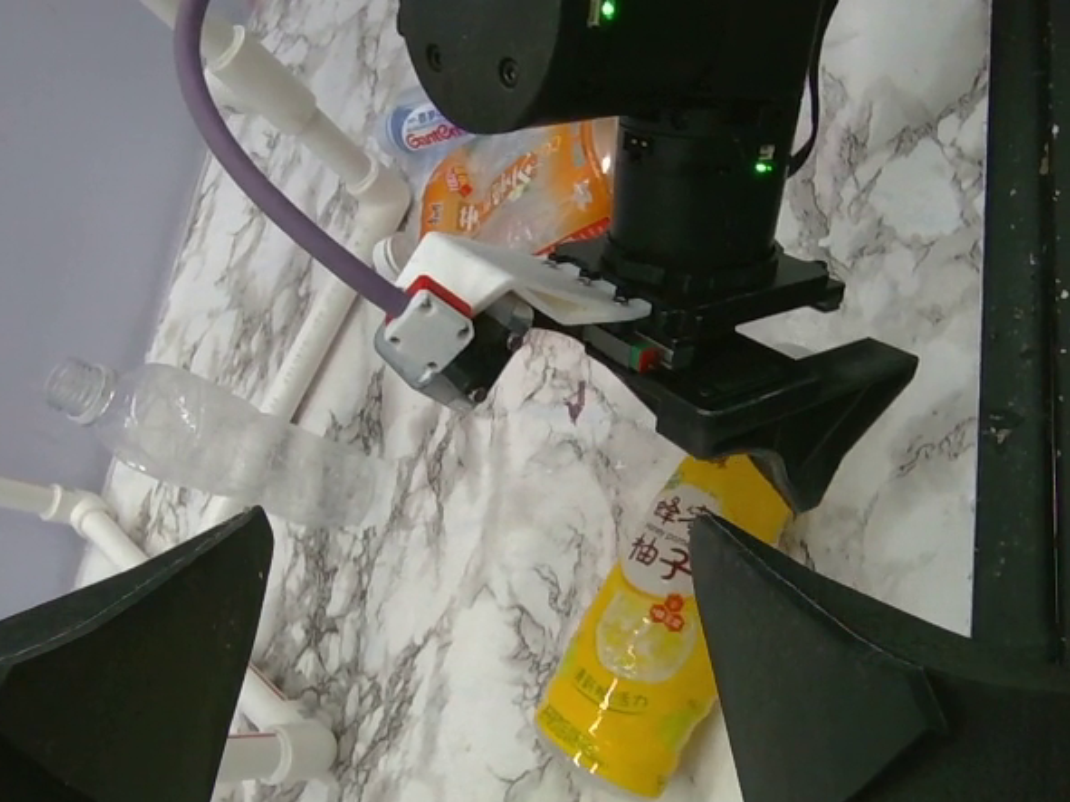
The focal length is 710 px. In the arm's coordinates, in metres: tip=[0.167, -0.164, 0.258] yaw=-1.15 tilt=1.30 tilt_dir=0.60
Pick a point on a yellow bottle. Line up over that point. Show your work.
Yellow bottle: pixel (632, 688)
Going straight down, the gripper lands at: (765, 638)
Offset right in the picture: about -0.046 m
Offset up in the picture: about -0.024 m
Picture right, in the arm's axes = (cos(yaw), sin(yaw)) = (cos(-1.15), sin(-1.15)) = (0.408, -0.913)
Picture up, in the arm's axes = (-sin(yaw), cos(yaw)) = (0.913, 0.408)
Move = offset right * picture right + offset up * picture up = -0.046 * (0.408, -0.913) + (-0.024) * (0.913, 0.408) = (-0.041, 0.032) m
Goal = tip + move = (0.167, -0.164) + (-0.041, 0.032) = (0.126, -0.132) m
Distance to move = sqrt((-0.041)^2 + 0.032^2) = 0.052 m
Lined up before the move (within 0.02 m)? 0.052 >= 0.02, so no
